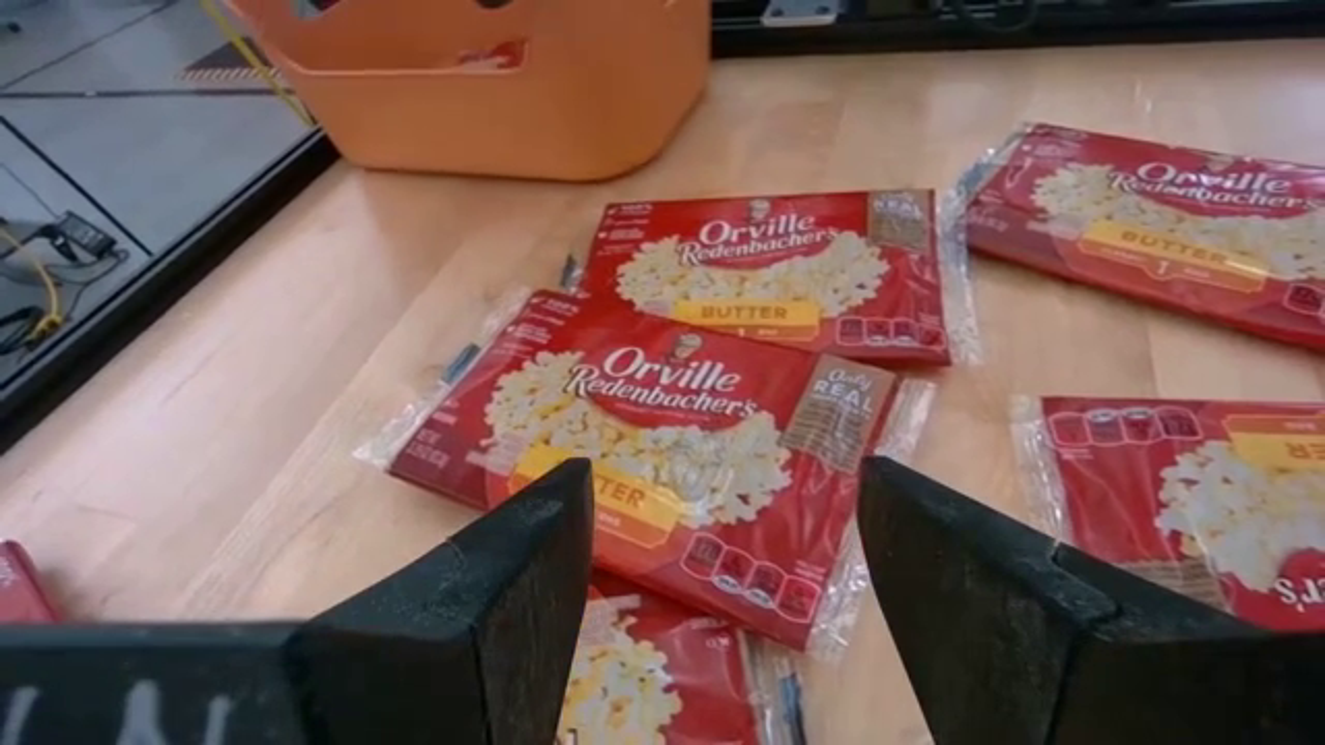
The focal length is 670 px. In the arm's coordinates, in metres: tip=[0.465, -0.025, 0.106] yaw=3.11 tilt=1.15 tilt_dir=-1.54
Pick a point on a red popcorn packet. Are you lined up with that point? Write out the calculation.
Red popcorn packet: pixel (820, 272)
Where the gripper would land, going straight down: (761, 715)
Error right in the picture ≈ 0.043 m
Error up in the picture ≈ 0.170 m
Picture right, in the arm's axes = (cos(yaw), sin(yaw)) = (cos(3.11), sin(3.11)) = (-1.000, 0.032)
Picture up, in the arm's axes = (-sin(yaw), cos(yaw)) = (-0.032, -1.000)
Move = error right × picture right + error up × picture up = 0.043 × (-1.000, 0.032) + 0.170 × (-0.032, -1.000) = (-0.048, -0.169) m
New position = tip + move = (0.465, -0.025) + (-0.048, -0.169) = (0.417, -0.194) m
Length of the move = √((-0.048)² + (-0.169)²) = 0.176 m
Lined up (within 0.02 m)? 0.176 ≥ 0.02, so no
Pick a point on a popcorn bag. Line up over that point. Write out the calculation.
Popcorn bag: pixel (678, 683)
Where the gripper would land, going straight down: (761, 715)
Error right in the picture ≈ -0.021 m
Error up in the picture ≈ 0.008 m
Picture right, in the arm's axes = (cos(yaw), sin(yaw)) = (cos(3.11), sin(3.11)) = (-1.000, 0.032)
Picture up, in the arm's axes = (-sin(yaw), cos(yaw)) = (-0.032, -1.000)
Move = error right × picture right + error up × picture up = -0.021 × (-1.000, 0.032) + 0.008 × (-0.032, -1.000) = (0.021, -0.009) m
New position = tip + move = (0.465, -0.025) + (0.021, -0.009) = (0.486, -0.034) m
Length of the move = √(0.021² + (-0.009)²) = 0.023 m
Lined up before the move (within 0.02 m)? 0.023 ≥ 0.02, so no
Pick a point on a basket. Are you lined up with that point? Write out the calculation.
Basket: pixel (541, 90)
Where the gripper would land, going straight down: (761, 715)
Error right in the picture ≈ -0.084 m
Error up in the picture ≈ 0.295 m
Picture right, in the arm's axes = (cos(yaw), sin(yaw)) = (cos(3.11), sin(3.11)) = (-1.000, 0.032)
Picture up, in the arm's axes = (-sin(yaw), cos(yaw)) = (-0.032, -1.000)
Move = error right × picture right + error up × picture up = -0.084 × (-1.000, 0.032) + 0.295 × (-0.032, -1.000) = (0.075, -0.298) m
New position = tip + move = (0.465, -0.025) + (0.075, -0.298) = (0.540, -0.323) m
Length of the move = √(0.075² + (-0.298)²) = 0.307 m
Lined up (within 0.02 m)? 0.307 ≥ 0.02, so no
